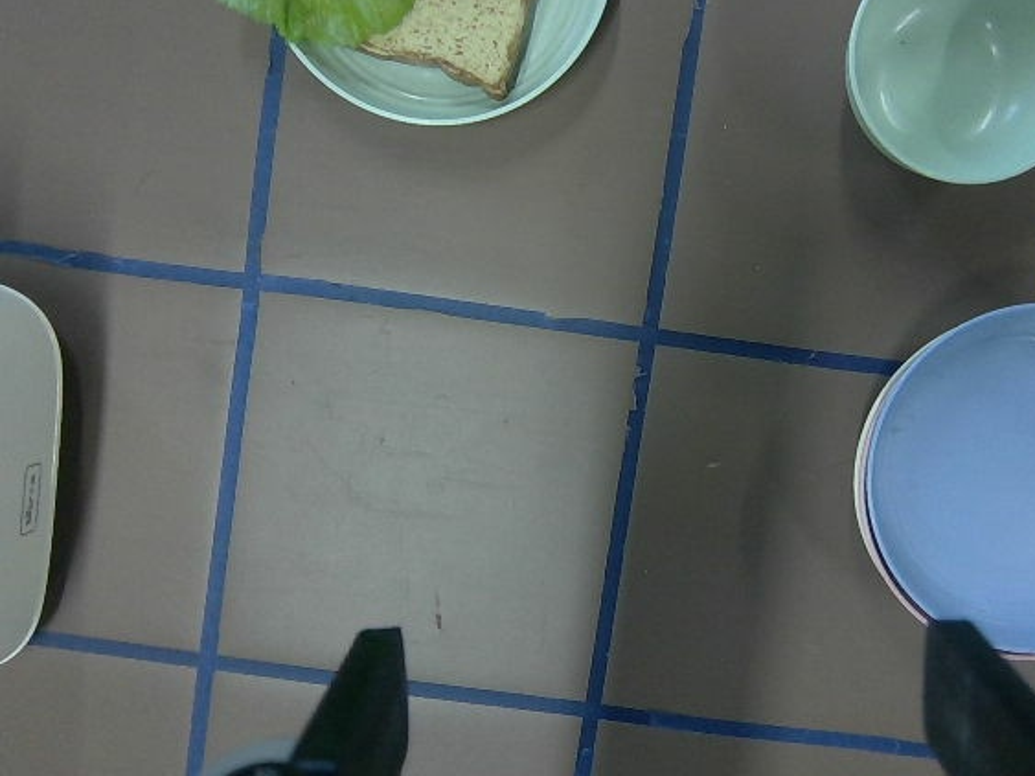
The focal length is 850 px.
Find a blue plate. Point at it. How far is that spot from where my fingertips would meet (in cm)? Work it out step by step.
Where the fingertips would meet: pixel (659, 643), depth: about 16.0 cm
Blue plate: pixel (1023, 491), depth: about 52.7 cm
Ahead = object depth - fingertip depth = 52.7 - 16.0 = 36.7 cm
Right of the fingertips: about 25.3 cm
Down from the fingertips: about 4.0 cm
Straight-line distance = sqrt(ahead^2 + right^2 + down^2) = sqrt(36.7^2 + 25.3^2 + 4.0^2) = 44.8 cm
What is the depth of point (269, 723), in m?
0.536
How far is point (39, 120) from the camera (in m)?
0.508
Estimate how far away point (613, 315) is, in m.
0.521
